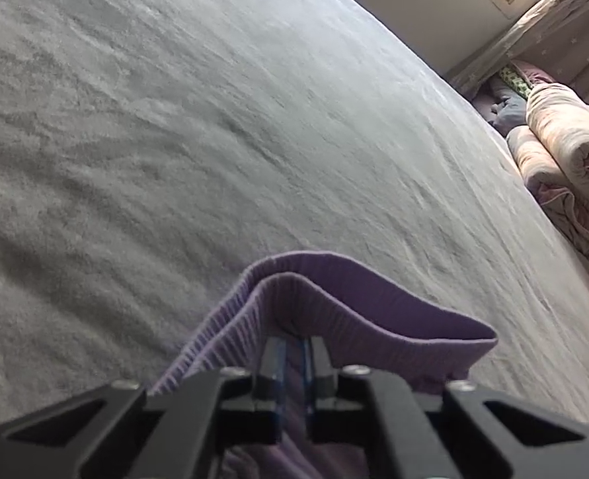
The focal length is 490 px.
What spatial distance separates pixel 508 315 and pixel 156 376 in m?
0.374

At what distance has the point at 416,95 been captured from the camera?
89.4 cm

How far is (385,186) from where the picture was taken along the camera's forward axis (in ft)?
1.377

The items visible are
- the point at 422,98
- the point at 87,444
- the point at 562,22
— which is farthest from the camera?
the point at 562,22

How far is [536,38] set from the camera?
2.150 meters

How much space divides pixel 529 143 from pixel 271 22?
1108mm

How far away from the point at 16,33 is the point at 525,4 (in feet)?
8.768

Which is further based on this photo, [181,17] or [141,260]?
[181,17]

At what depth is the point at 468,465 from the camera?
7.5 centimetres

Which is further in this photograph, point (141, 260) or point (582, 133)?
point (582, 133)

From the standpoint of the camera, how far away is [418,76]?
1.087 meters

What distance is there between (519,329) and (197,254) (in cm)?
35.0

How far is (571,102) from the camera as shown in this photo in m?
1.301

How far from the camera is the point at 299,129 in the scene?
369mm

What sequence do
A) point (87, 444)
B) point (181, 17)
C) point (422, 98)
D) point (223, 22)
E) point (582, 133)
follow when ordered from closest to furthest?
point (87, 444) → point (181, 17) → point (223, 22) → point (422, 98) → point (582, 133)

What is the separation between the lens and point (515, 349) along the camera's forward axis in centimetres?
38.7

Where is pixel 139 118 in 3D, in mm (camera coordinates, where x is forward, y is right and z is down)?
(232, -77, -60)

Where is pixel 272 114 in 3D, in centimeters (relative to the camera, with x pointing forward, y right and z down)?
(34.8, -1.6, -9.0)

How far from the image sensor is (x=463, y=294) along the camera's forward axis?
38.6cm

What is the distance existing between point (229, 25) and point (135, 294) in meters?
0.342

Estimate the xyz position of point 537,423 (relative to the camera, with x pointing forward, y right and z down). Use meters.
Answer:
(0.077, 0.044, 0.033)

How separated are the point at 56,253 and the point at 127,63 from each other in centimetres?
15.4

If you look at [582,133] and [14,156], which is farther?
[582,133]
